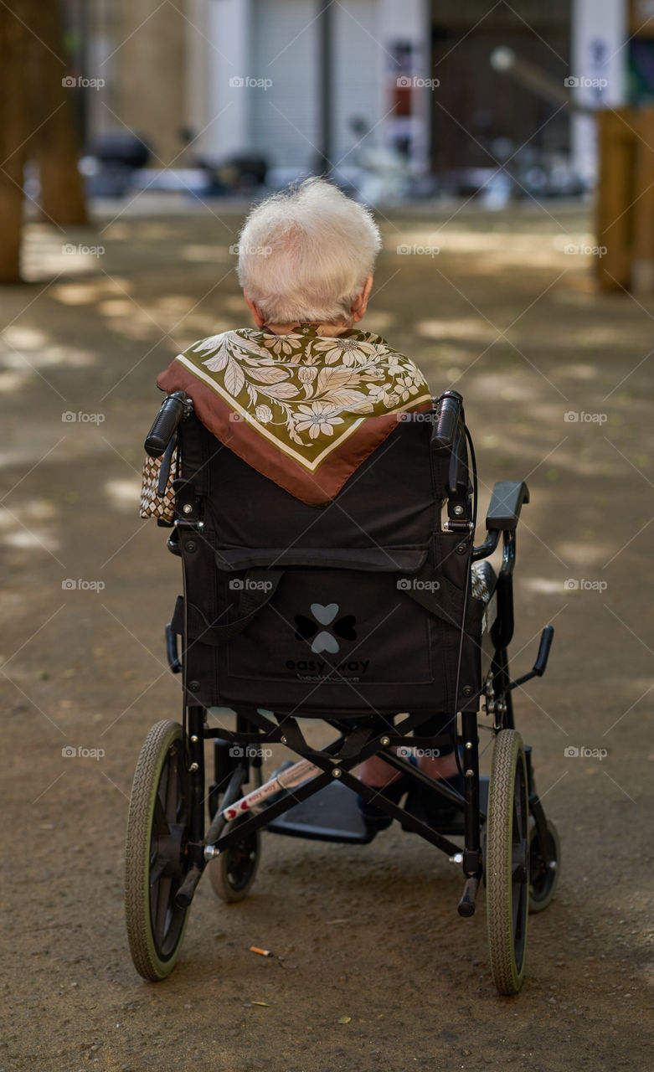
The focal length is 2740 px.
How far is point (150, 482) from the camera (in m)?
5.680
